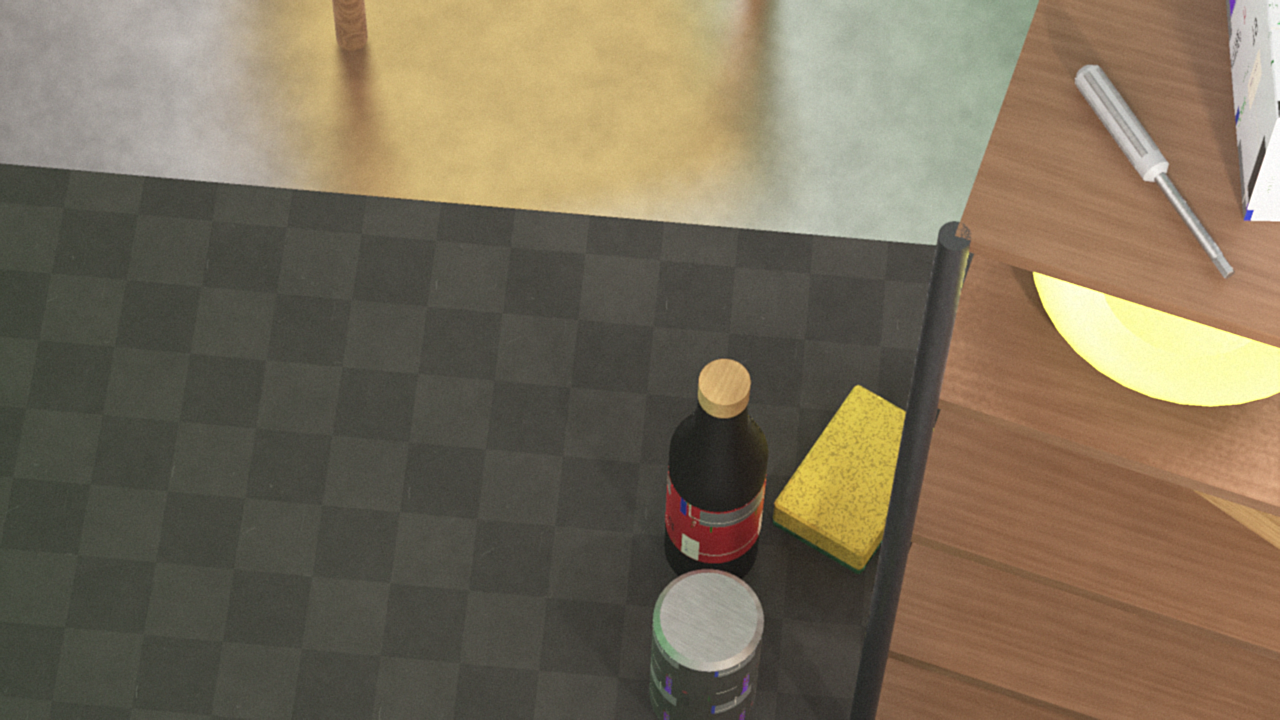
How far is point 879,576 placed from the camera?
2016 mm

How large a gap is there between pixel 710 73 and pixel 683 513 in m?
1.037

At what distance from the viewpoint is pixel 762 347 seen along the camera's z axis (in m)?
2.396

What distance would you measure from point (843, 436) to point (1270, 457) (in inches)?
21.73

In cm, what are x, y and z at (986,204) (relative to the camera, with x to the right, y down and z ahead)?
(16.0, -7.2, 168.9)

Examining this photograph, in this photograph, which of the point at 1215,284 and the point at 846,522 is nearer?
the point at 1215,284

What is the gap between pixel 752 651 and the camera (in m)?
2.170

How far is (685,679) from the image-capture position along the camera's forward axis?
218.3 cm

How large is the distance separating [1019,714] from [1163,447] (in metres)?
0.489

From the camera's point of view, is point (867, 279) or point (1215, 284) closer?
point (1215, 284)

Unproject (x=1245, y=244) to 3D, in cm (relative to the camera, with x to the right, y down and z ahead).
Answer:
(27.8, -5.3, 168.2)

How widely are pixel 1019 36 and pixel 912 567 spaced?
118.4 cm

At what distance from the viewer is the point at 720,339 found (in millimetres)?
2398

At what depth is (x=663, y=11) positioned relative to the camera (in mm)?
3240

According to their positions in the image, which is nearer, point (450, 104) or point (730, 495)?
point (730, 495)

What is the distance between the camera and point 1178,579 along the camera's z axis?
1.959 meters

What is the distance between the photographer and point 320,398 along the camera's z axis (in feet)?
7.788

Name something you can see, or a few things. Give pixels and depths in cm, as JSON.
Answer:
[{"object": "bottle", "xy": [716, 478], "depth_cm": 218.4}, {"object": "screwdriver", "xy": [1142, 152], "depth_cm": 168.7}]
